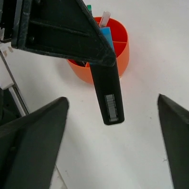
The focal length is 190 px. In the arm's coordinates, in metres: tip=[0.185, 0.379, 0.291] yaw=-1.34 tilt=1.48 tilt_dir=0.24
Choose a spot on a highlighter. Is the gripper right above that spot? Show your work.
Highlighter: pixel (111, 96)
Spot straight below the gripper: (131, 162)
Gap right in the picture ≈ -0.007 m
Gap up in the picture ≈ 0.025 m
Picture right, in the arm's axes = (cos(yaw), sin(yaw)) = (cos(-1.34), sin(-1.34)) = (0.229, -0.973)
Picture up, in the arm's axes = (-sin(yaw), cos(yaw)) = (0.973, 0.229)
Move = gap right × picture right + gap up × picture up = -0.007 × (0.229, -0.973) + 0.025 × (0.973, 0.229) = (0.023, 0.013) m
New position = tip + move = (0.185, 0.379) + (0.023, 0.013) = (0.208, 0.392) m
Distance to move = √(0.023² + 0.013²) = 0.026 m
Lined up (within 0.02 m)? 0.026 ≥ 0.02, so no
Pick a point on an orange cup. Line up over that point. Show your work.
Orange cup: pixel (121, 57)
Spot straight below the gripper: (131, 162)
Gap right in the picture ≈ -0.007 m
Gap up in the picture ≈ 0.184 m
Picture right, in the arm's axes = (cos(yaw), sin(yaw)) = (cos(-1.34), sin(-1.34)) = (0.229, -0.973)
Picture up, in the arm's axes = (-sin(yaw), cos(yaw)) = (0.973, 0.229)
Move = gap right × picture right + gap up × picture up = -0.007 × (0.229, -0.973) + 0.184 × (0.973, 0.229) = (0.177, 0.049) m
New position = tip + move = (0.185, 0.379) + (0.177, 0.049) = (0.362, 0.428) m
Distance to move = √(0.177² + 0.049²) = 0.184 m
Lined up to begin with (within 0.02 m)? 0.184 ≥ 0.02, so no
